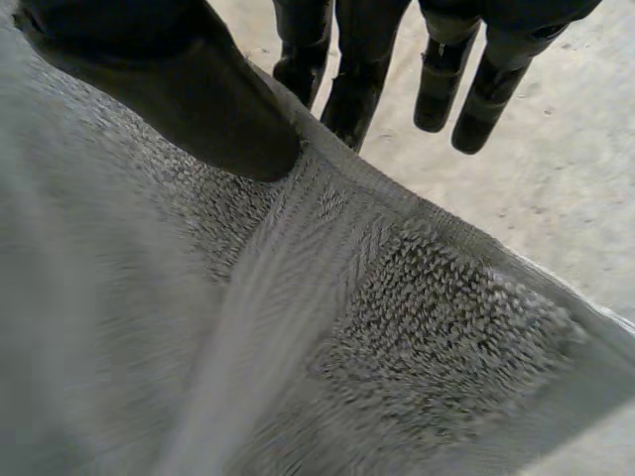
Work out which of the spot at pixel (584, 449) and the spot at pixel (404, 121) is closer to the camera. Use a full sentence.
Between the spot at pixel (584, 449) and the spot at pixel (404, 121), the one more in the foreground is the spot at pixel (584, 449).
Please report the distance between the lens and the spot at pixel (610, 456). Use a full sentence.
The distance between the camera and the spot at pixel (610, 456) comes out to 0.444 metres.
Determine the distance from the spot at pixel (590, 443) to the spot at pixel (404, 121). Use a full sentence.
Taking depth into account, the spot at pixel (590, 443) and the spot at pixel (404, 121) are 0.523 metres apart.
Checking: how far is the spot at pixel (241, 47) from my camera right now? Use a full sentence.
The spot at pixel (241, 47) lies at roughly 0.792 metres from the camera.
How much distance separates the camera from the spot at pixel (592, 446)? Use a full sentence.
Along the camera's viewing axis, the spot at pixel (592, 446) is 0.450 metres out.
Give me the range from the camera to the spot at pixel (590, 443). Use a full sentence.
Relative to the camera, the spot at pixel (590, 443) sits at a depth of 0.451 metres.
